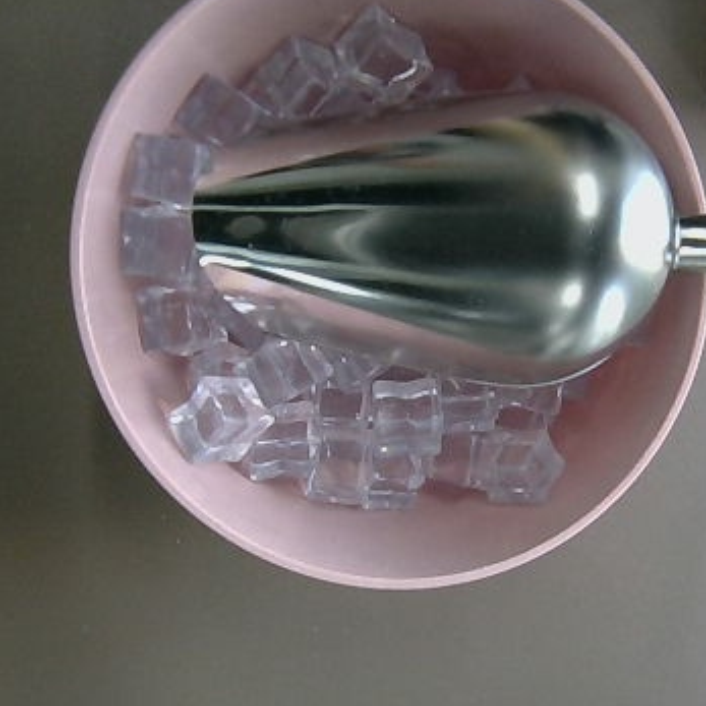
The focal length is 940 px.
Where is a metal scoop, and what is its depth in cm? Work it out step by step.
Position in the image: (499, 239)
Edge pixels: (557, 96), (608, 353)
Size in the image = sqrt((608 - 557)^2 + (353 - 96)^2) = 262 px
Actual size: about 8.1 cm
Depth = focal length * actual size / size in the image = 940 * 8.1 / 262 = 29.1 cm
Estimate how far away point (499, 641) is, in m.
0.422
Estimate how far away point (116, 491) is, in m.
0.372
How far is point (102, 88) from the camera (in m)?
0.348
